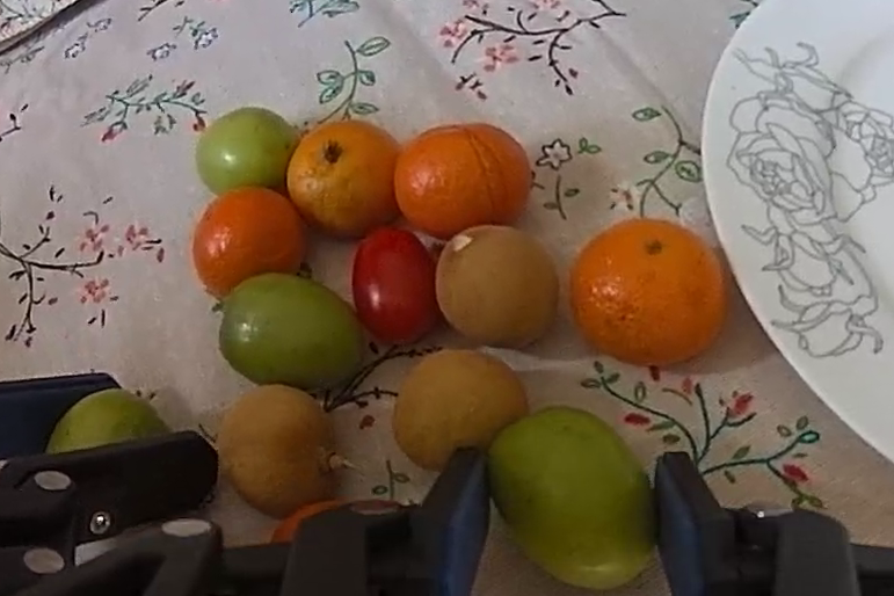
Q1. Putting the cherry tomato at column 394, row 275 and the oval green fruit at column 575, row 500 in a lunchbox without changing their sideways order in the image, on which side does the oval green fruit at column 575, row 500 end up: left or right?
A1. Right

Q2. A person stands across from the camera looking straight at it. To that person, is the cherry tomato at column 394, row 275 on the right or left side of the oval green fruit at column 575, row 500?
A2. Right

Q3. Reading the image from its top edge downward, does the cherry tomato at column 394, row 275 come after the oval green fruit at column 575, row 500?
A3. No

